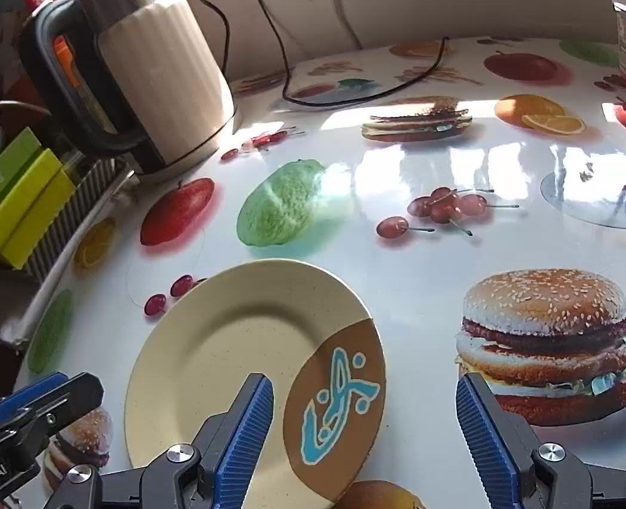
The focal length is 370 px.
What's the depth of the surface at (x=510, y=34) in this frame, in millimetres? about 372 millimetres
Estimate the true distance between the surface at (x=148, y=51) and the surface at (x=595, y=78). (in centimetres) about 43.7 centimetres
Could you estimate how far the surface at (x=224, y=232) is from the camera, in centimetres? about 26.9 centimetres
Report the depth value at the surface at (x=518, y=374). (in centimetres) about 13.6 centimetres
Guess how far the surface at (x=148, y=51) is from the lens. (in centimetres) about 27.7 centimetres
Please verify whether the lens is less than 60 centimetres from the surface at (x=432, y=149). yes
